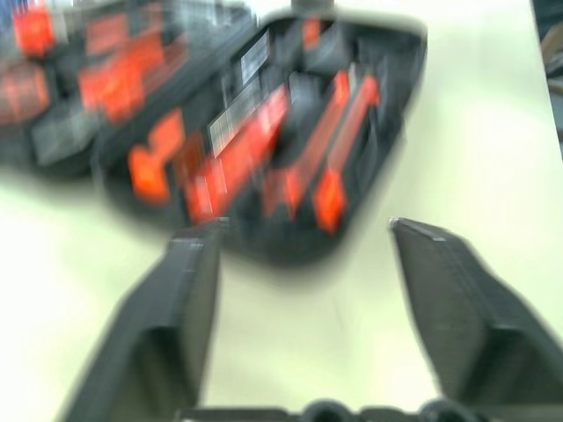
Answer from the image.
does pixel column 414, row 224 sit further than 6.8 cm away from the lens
yes
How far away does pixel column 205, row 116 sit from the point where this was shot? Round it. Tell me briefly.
About 20 cm.
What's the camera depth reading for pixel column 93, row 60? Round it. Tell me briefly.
Maybe 23 cm.
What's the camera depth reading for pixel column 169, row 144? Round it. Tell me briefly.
Somewhere near 18 cm.
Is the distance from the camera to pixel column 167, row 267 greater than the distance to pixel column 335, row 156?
no
